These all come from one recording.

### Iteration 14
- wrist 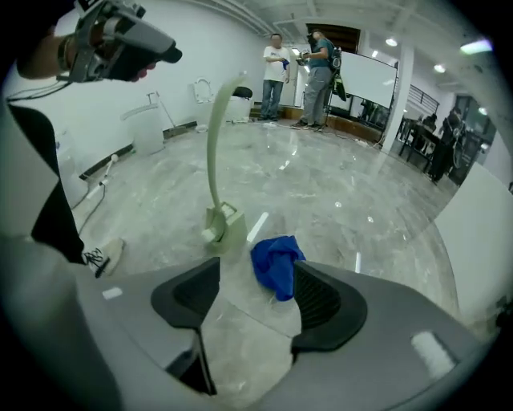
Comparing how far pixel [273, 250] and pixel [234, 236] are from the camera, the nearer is pixel [273, 250].
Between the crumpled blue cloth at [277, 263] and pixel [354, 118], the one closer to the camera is the crumpled blue cloth at [277, 263].
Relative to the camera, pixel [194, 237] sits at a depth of 355 mm.

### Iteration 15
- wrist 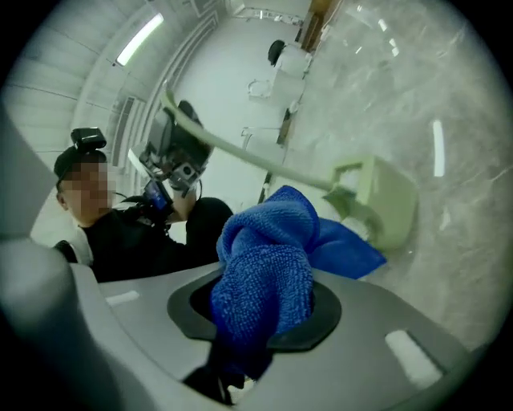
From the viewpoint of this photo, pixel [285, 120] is 1888 mm away.
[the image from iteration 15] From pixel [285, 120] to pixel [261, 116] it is 433 mm.

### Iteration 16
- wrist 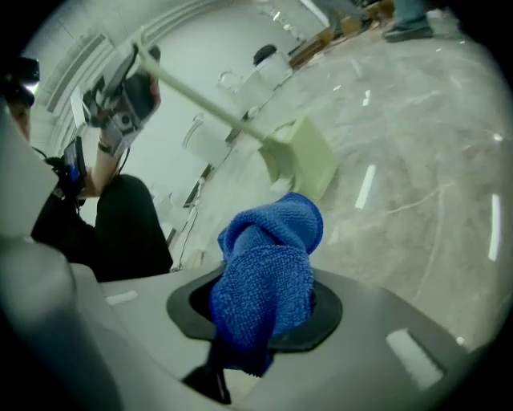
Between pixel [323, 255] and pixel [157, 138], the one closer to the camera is pixel [323, 255].
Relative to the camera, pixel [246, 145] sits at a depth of 822 mm.
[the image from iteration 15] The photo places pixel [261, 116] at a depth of 1904 mm.
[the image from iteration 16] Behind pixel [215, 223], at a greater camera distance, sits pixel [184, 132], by 1095 mm.
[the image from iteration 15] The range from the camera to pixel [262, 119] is 1916 mm.
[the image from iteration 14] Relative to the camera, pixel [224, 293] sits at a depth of 247 mm.
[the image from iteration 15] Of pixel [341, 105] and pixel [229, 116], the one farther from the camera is pixel [229, 116].
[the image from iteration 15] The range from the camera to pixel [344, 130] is 296 mm.
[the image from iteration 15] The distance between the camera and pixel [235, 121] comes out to 1922 mm.
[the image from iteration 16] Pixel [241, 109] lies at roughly 1894 mm from the camera.
